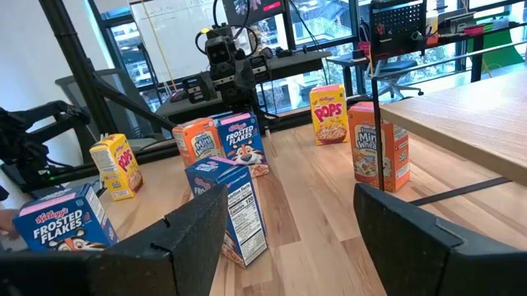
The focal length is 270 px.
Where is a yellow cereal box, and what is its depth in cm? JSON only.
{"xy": [112, 154], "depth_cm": 52.8}
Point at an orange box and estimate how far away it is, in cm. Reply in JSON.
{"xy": [394, 135], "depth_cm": 35.6}
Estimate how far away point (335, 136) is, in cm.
59.6
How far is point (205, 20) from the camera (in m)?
2.980
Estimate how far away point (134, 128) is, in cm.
155.8
